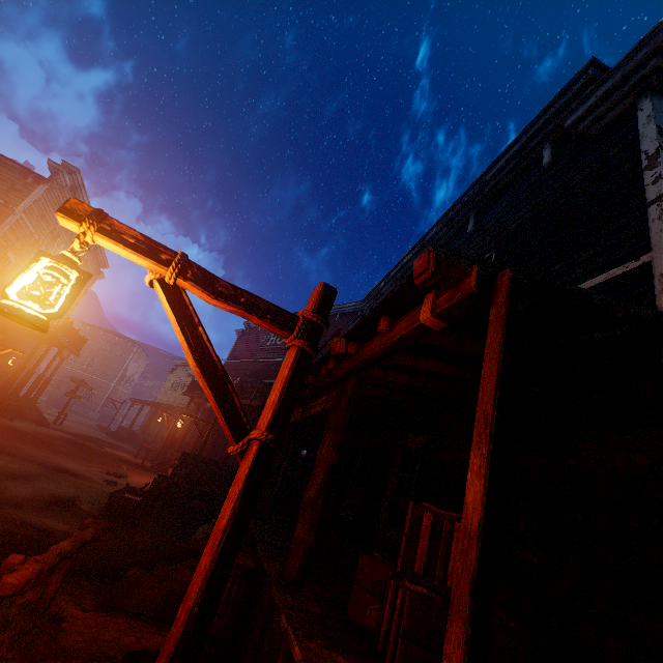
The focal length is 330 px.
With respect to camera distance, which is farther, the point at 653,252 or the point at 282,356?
the point at 282,356

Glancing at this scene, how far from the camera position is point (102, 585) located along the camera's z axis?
4559 mm

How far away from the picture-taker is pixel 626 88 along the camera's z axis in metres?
4.30

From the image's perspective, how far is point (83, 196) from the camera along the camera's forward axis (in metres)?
20.1

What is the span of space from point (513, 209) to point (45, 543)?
9.59 m

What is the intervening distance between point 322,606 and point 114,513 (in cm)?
632

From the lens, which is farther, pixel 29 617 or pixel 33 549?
pixel 33 549

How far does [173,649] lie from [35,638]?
3051 millimetres

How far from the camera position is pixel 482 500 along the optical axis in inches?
61.5

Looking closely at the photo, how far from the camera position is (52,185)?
17.4 metres

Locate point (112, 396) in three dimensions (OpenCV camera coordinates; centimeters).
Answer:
(-3053, 902, 4619)

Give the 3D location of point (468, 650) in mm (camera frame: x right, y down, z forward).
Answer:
(552, 1281, 1333)

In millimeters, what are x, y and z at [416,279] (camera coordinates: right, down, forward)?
(579, -354, 2244)

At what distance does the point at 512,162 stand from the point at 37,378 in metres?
27.2

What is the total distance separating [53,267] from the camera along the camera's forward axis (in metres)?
1.72

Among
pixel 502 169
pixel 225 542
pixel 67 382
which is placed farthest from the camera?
pixel 67 382

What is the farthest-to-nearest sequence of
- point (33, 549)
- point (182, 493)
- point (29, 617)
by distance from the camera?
1. point (182, 493)
2. point (33, 549)
3. point (29, 617)

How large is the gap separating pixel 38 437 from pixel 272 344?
14481 millimetres

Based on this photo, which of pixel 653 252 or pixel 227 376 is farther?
pixel 653 252

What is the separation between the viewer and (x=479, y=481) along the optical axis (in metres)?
1.63

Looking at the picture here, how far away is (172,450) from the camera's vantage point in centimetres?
2261

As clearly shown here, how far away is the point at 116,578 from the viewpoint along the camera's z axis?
4.91 metres

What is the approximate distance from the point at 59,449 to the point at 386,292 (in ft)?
48.9
